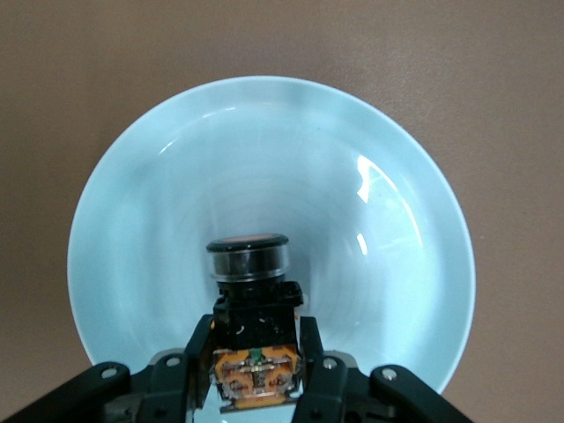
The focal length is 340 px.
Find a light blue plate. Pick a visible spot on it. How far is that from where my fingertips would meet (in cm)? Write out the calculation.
Where the fingertips would meet: pixel (261, 337), depth ≈ 16.4 cm
Light blue plate: pixel (253, 154), depth ≈ 15.9 cm
Ahead = object depth - fingertip depth = 15.9 - 16.4 = -0.5 cm
Right of the fingertips ≈ -0.4 cm
Down from the fingertips ≈ -8.7 cm
Straight-line distance = sqrt(ahead^2 + right^2 + down^2) = sqrt((-0.5)^2 + (-0.4)^2 + (-8.7)^2) = 8.7 cm
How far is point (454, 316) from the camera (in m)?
0.15
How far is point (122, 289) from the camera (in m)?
0.17
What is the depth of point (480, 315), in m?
0.16
